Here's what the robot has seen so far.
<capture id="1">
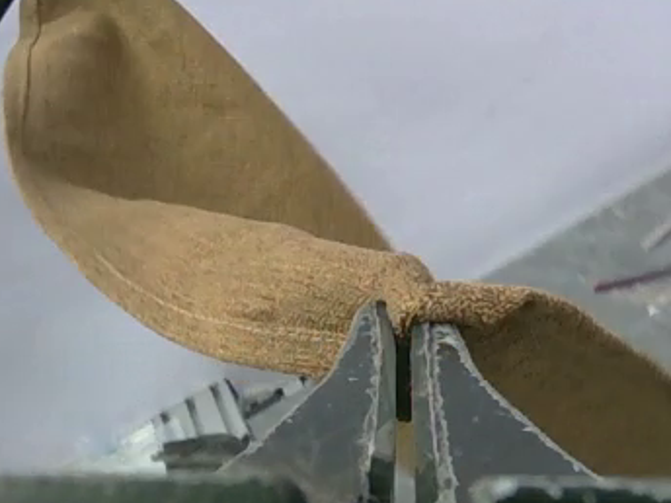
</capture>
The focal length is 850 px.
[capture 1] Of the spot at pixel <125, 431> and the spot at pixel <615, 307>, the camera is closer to the spot at pixel <615, 307>.
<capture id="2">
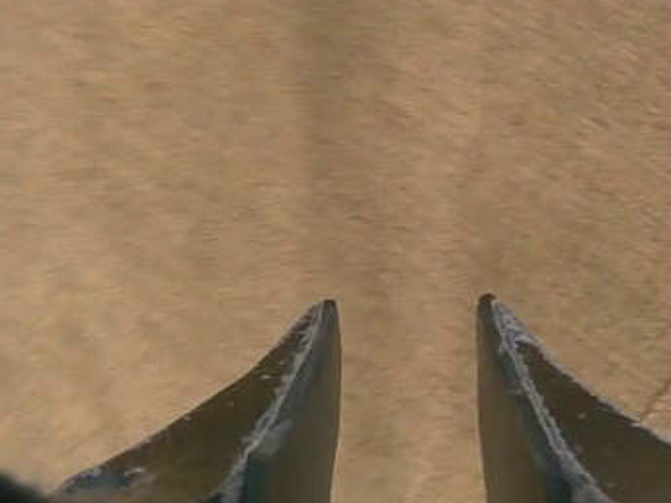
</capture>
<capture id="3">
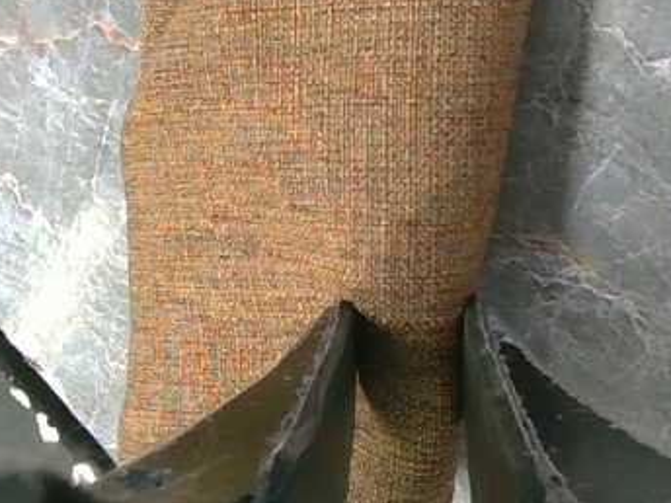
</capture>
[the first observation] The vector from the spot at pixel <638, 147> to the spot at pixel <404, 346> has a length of 987 millimeters.
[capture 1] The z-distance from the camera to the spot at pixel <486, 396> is 100 millimeters.
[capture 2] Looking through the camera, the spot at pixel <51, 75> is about 219 millimeters away.
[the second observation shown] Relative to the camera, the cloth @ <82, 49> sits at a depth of 218 millimeters.
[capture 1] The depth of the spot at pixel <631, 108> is 1002 millimeters.
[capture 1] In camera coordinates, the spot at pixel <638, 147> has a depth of 1027 millimeters.
